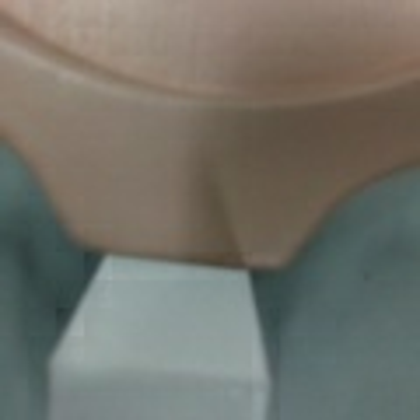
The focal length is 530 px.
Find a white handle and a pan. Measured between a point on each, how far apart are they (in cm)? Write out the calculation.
White handle: pixel (162, 344), depth ≈ 5.0 cm
Pan: pixel (211, 131), depth ≈ 6.5 cm
Gap in the image plane ≈ 2.3 cm
Depth gap = 6.5 − 5.0 = 1.5 cm
Distance = √(gap in the image plane² + depth gap²) = √(2.3² + 1.5²) = 2.7 cm
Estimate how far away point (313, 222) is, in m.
0.068
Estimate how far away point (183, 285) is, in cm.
6.3
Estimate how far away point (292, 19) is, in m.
0.071
